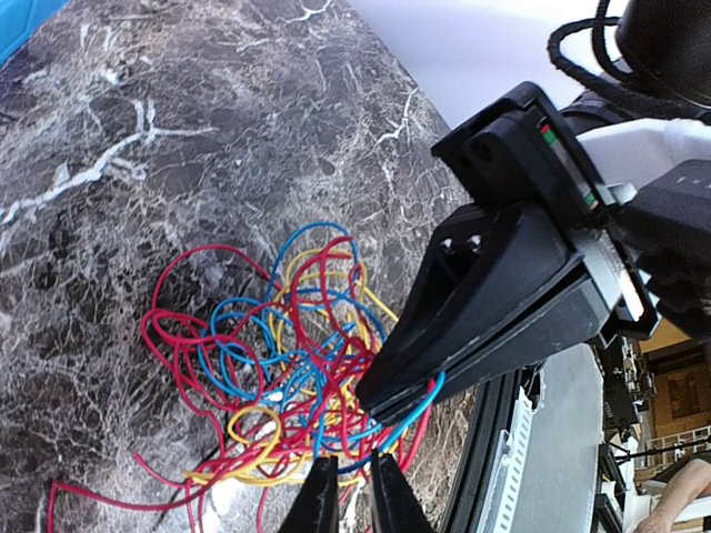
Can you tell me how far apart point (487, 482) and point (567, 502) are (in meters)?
0.269

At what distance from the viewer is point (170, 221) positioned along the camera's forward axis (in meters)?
0.183

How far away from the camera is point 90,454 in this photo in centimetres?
12.0

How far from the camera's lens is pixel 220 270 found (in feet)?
0.641

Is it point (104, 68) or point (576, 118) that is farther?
point (104, 68)

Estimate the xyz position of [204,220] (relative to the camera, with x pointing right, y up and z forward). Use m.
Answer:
(-0.077, 0.026, 0.198)

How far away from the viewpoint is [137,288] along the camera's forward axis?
160mm

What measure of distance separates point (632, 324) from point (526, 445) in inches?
12.79

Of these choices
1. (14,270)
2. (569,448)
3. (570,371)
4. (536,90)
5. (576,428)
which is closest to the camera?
(536,90)

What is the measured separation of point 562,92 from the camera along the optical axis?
461 millimetres

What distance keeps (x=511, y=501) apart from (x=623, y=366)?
3349mm

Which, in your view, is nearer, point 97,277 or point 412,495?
point 412,495

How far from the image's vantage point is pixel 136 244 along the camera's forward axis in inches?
6.54

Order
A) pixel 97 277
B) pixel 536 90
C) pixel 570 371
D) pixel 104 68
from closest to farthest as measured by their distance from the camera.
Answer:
pixel 536 90, pixel 97 277, pixel 104 68, pixel 570 371

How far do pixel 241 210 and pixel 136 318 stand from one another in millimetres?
91

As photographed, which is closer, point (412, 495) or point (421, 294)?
point (412, 495)

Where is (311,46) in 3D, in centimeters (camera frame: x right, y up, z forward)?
(-3.4, 21.8, 33.0)

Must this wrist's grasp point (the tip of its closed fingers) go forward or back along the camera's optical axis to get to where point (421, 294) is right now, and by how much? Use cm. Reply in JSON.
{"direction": "forward", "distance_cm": 4.4}

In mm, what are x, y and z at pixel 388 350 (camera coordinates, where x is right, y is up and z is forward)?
(14, -27, 123)

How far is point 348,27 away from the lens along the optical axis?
403mm

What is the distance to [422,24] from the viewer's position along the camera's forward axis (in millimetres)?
484

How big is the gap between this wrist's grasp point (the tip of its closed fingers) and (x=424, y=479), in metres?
0.195

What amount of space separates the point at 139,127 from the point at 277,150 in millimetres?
98

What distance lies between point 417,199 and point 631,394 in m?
3.649

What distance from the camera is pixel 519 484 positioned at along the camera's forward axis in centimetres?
33.5

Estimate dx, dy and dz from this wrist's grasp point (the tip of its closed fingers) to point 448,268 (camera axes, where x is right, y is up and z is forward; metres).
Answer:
(0.037, 0.054, 0.051)

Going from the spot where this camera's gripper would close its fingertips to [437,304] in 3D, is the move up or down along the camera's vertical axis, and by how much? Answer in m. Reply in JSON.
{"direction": "up", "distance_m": 0.040}
